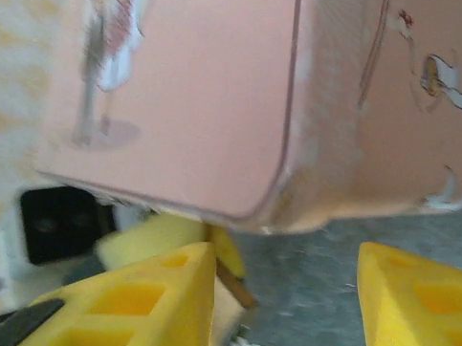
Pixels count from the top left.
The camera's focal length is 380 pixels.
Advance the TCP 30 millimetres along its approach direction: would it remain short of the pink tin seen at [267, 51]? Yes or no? no
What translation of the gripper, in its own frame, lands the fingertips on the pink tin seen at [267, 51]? left 5 millimetres, up 50 millimetres and forward 13 millimetres
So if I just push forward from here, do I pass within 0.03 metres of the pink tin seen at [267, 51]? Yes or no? no
